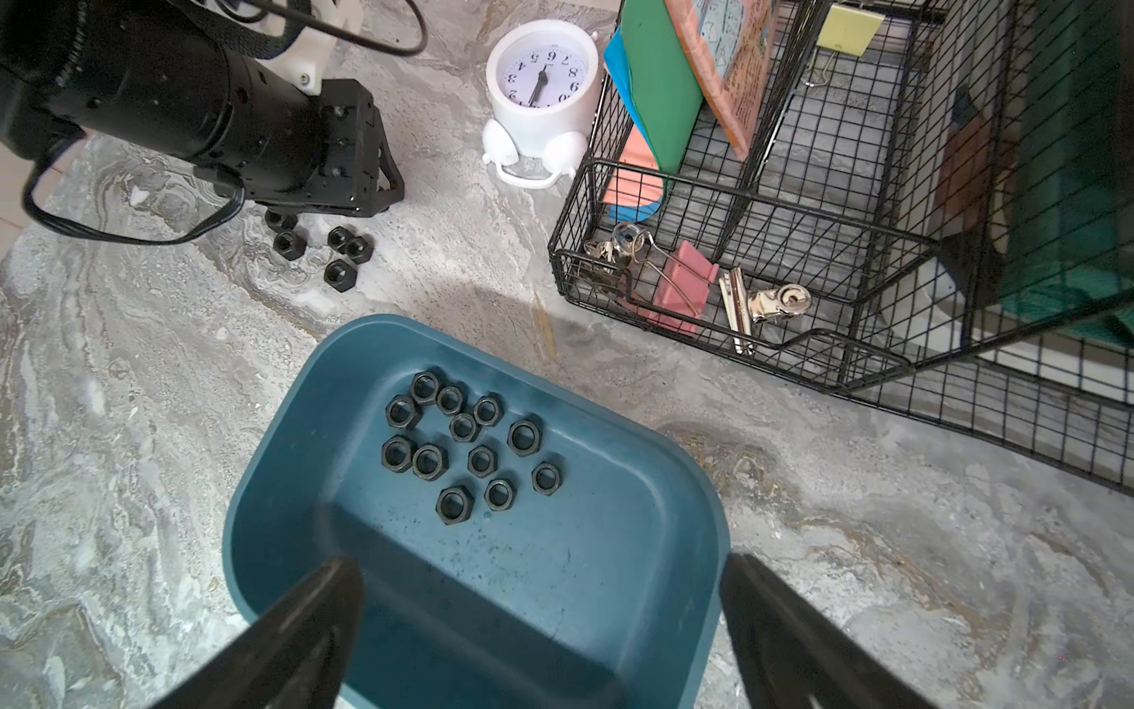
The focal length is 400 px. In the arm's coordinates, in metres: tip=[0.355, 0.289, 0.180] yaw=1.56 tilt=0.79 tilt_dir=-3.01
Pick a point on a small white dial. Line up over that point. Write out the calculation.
Small white dial: at (541, 77)
Spot straight below the gripper: (582, 523)
Gap right in the picture: about -0.026 m
Gap up in the picture: about 0.304 m
Picture right, in the arm's axes = (cos(yaw), sin(yaw)) = (cos(1.56), sin(1.56)) = (0.011, 1.000)
Picture up, in the arm's axes = (-sin(yaw), cos(yaw)) = (-1.000, 0.011)
Move = gap right * picture right + gap up * picture up = -0.026 * (0.011, 1.000) + 0.304 * (-1.000, 0.011) = (-0.304, -0.023) m
New position = tip + move = (0.355, 0.289) + (-0.304, -0.023) = (0.051, 0.266) m
Distance to move = sqrt((-0.304)^2 + (-0.023)^2) = 0.305 m
Lined up to begin with (within 0.02 m)? 0.305 >= 0.02, so no
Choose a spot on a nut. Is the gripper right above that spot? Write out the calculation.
Nut: at (455, 500)
Spot straight below the gripper: (582, 523)
Gap right in the picture: about -0.083 m
Gap up in the picture: about 0.011 m
Picture right, in the arm's axes = (cos(yaw), sin(yaw)) = (cos(1.56), sin(1.56)) = (0.011, 1.000)
Picture up, in the arm's axes = (-sin(yaw), cos(yaw)) = (-1.000, 0.011)
Move = gap right * picture right + gap up * picture up = -0.083 * (0.011, 1.000) + 0.011 * (-1.000, 0.011) = (-0.012, -0.083) m
New position = tip + move = (0.355, 0.289) + (-0.012, -0.083) = (0.343, 0.206) m
Distance to move = sqrt((-0.012)^2 + (-0.083)^2) = 0.084 m
Lined up (within 0.02 m)? 0.084 >= 0.02, so no
